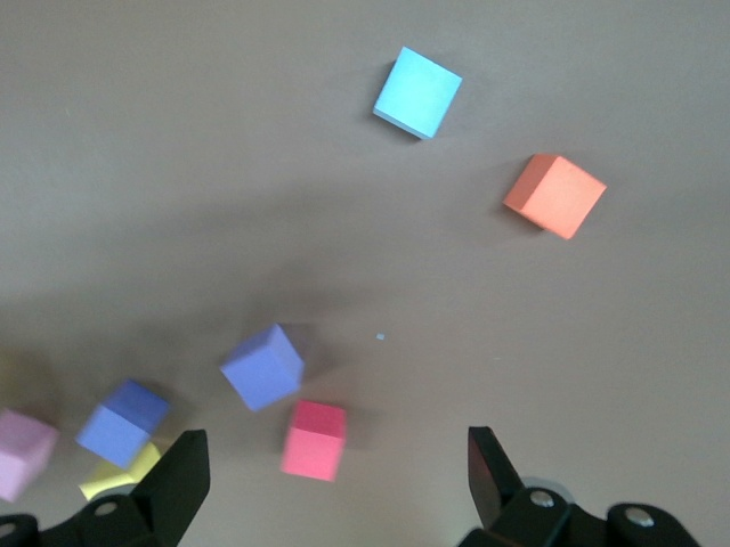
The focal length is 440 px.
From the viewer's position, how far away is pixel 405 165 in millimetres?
474

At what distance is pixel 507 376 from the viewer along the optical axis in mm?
548

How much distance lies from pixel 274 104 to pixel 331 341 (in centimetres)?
27.2

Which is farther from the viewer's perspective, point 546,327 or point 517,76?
point 546,327

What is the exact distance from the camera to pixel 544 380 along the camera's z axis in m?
0.550

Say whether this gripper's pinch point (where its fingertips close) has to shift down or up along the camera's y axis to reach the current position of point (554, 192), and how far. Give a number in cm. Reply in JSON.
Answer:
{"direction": "up", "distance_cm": 14.1}

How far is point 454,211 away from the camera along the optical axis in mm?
488

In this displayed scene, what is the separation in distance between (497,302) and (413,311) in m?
0.100

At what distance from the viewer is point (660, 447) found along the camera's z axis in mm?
582

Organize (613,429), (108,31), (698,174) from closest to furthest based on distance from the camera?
(108,31) < (698,174) < (613,429)

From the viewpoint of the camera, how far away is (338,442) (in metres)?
0.502

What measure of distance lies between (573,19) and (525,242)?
228 millimetres

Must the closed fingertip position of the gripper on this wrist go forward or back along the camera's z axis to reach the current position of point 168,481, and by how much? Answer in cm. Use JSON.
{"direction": "back", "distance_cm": 4.6}

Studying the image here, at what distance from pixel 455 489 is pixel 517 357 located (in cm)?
20.8

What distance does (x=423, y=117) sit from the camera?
0.407 metres

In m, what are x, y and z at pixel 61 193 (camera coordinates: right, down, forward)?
(-0.333, -0.089, 0.474)

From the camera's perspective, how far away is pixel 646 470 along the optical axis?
592 mm

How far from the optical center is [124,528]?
9.5 cm

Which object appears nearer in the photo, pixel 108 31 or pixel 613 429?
pixel 108 31

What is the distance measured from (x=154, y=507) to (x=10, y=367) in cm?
56.6

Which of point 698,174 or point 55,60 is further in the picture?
point 698,174

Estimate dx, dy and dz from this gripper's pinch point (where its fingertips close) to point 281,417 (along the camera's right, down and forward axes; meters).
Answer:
(-0.099, 0.121, 0.396)

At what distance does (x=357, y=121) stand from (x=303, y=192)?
9.4 cm

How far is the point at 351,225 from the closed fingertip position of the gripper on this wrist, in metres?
0.347

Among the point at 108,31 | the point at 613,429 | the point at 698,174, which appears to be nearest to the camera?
the point at 108,31

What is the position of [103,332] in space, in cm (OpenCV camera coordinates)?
(-31.5, 6.8, 52.1)

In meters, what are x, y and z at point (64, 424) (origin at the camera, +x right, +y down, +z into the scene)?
(-0.386, 0.190, 0.555)
